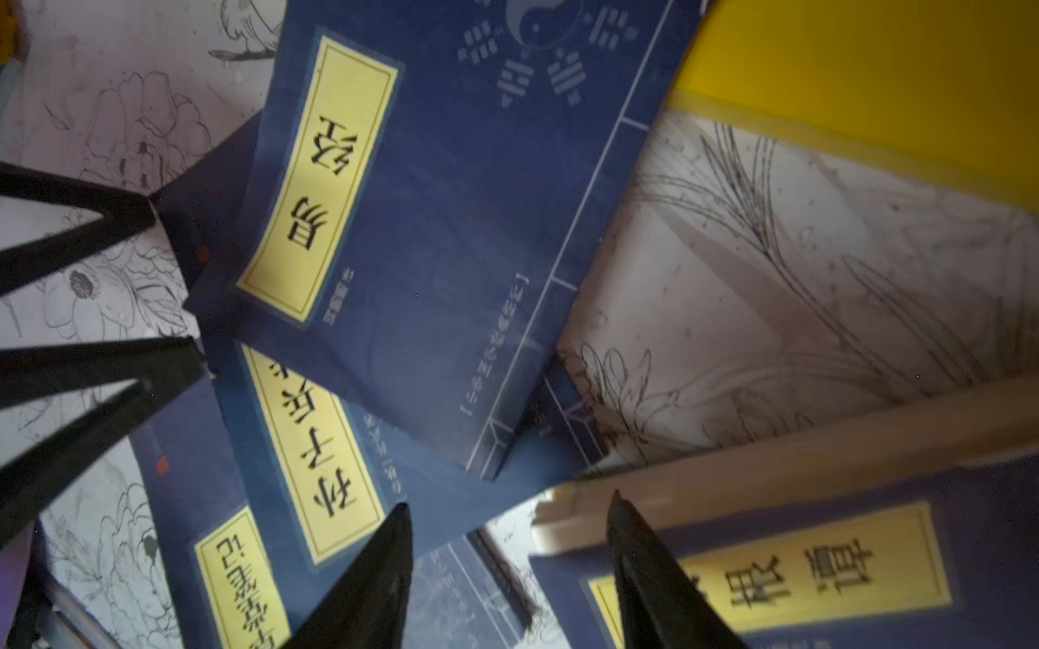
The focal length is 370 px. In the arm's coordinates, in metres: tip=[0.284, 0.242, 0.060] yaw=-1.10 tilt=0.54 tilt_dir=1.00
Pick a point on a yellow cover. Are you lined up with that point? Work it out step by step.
Yellow cover: pixel (900, 84)
Spot straight below the gripper: (544, 466)
Error right in the picture ≈ 0.102 m
Error up in the picture ≈ 0.114 m
Picture right, in the arm's axes = (cos(yaw), sin(yaw)) = (cos(-1.10), sin(-1.10)) = (0.454, -0.891)
Picture up, in the arm's axes = (-sin(yaw), cos(yaw)) = (0.891, 0.454)
Move = error right * picture right + error up * picture up = 0.102 * (0.454, -0.891) + 0.114 * (0.891, 0.454) = (0.148, -0.039) m
Target = tip + move = (0.284, 0.242) + (0.148, -0.039) = (0.432, 0.203) m
Distance to move = sqrt(0.148^2 + (-0.039)^2) = 0.153 m
Lined up (within 0.02 m)? 0.153 >= 0.02, so no
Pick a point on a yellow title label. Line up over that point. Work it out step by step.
Yellow title label: pixel (352, 82)
Spot straight below the gripper: (544, 466)
Error right in the picture ≈ -0.068 m
Error up in the picture ≈ 0.130 m
Picture right, in the arm's axes = (cos(yaw), sin(yaw)) = (cos(-1.10), sin(-1.10)) = (0.454, -0.891)
Picture up, in the arm's axes = (-sin(yaw), cos(yaw)) = (0.891, 0.454)
Move = error right * picture right + error up * picture up = -0.068 * (0.454, -0.891) + 0.130 * (0.891, 0.454) = (0.085, 0.120) m
Target = tip + move = (0.284, 0.242) + (0.085, 0.120) = (0.369, 0.362) m
Distance to move = sqrt(0.085^2 + 0.120^2) = 0.147 m
Lined up before moving (within 0.02 m)? 0.147 >= 0.02, so no
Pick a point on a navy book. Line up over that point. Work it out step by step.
Navy book: pixel (456, 123)
Spot straight below the gripper: (544, 466)
Error right in the picture ≈ -0.029 m
Error up in the picture ≈ 0.113 m
Picture right, in the arm's axes = (cos(yaw), sin(yaw)) = (cos(-1.10), sin(-1.10)) = (0.454, -0.891)
Picture up, in the arm's axes = (-sin(yaw), cos(yaw)) = (0.891, 0.454)
Move = error right * picture right + error up * picture up = -0.029 * (0.454, -0.891) + 0.113 * (0.891, 0.454) = (0.088, 0.077) m
Target = tip + move = (0.284, 0.242) + (0.088, 0.077) = (0.372, 0.319) m
Distance to move = sqrt(0.088^2 + 0.077^2) = 0.117 m
Lined up before moving (within 0.02 m)? 0.117 >= 0.02, so no
